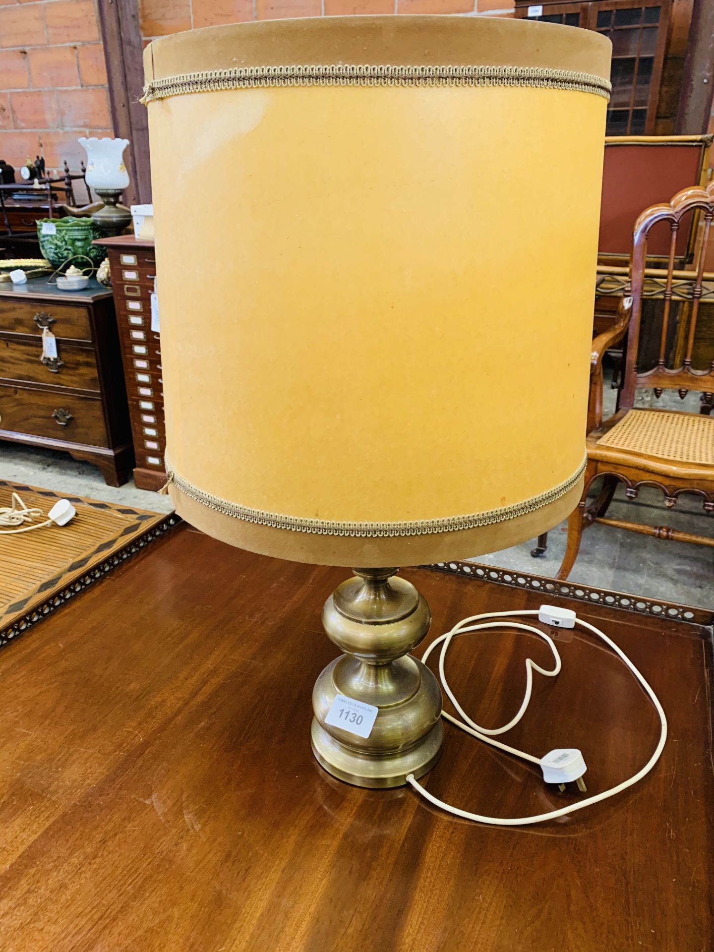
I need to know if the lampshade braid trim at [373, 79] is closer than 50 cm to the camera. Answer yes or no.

No

